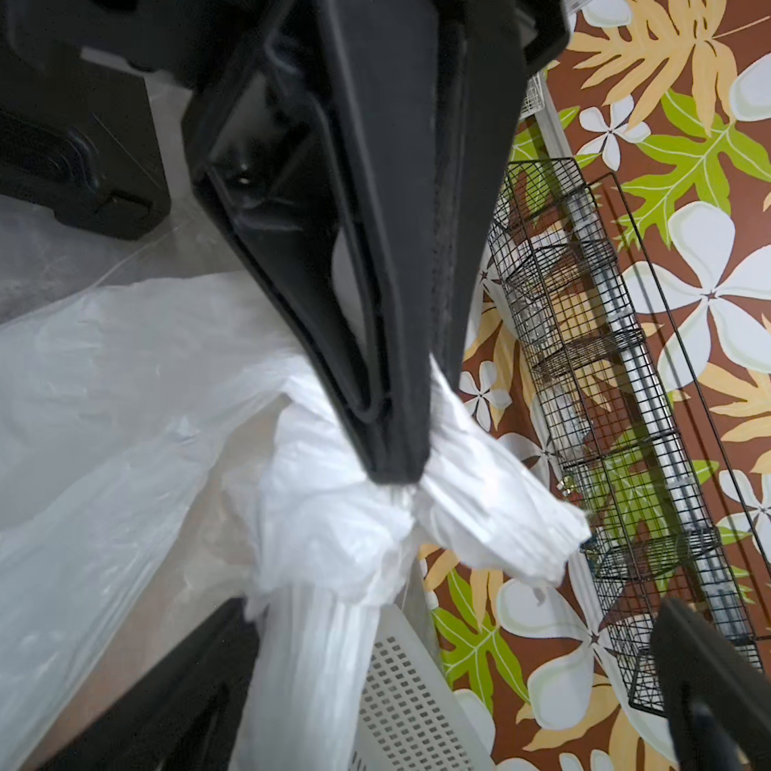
[request] Is the knot at pixel (x=340, y=521) found on the right side of the jaws from the camera's view?
[reply] No.
